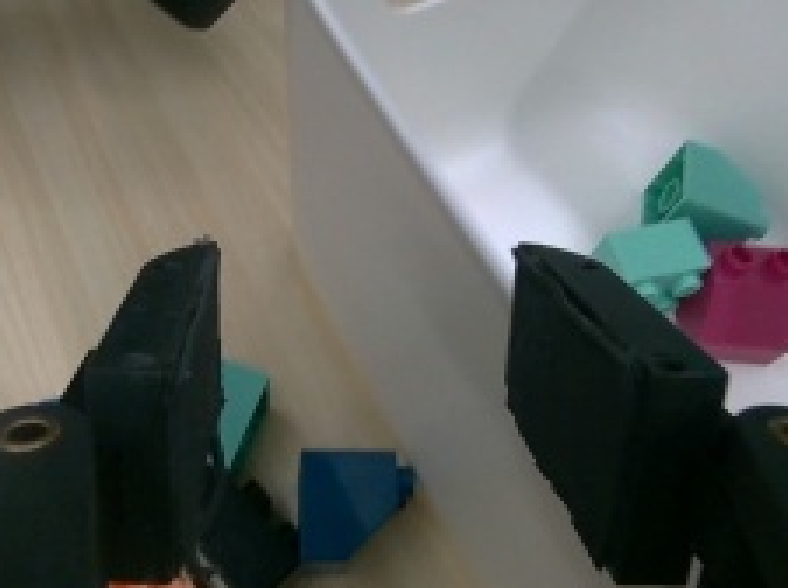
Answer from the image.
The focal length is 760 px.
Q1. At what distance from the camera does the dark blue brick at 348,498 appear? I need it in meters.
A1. 0.220 m

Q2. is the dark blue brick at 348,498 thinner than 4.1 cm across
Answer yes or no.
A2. yes

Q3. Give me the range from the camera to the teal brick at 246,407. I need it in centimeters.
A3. 23.3 cm

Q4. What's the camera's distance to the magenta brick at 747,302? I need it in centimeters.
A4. 25.2 cm

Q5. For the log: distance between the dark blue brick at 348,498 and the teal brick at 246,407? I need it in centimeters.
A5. 4.1 cm

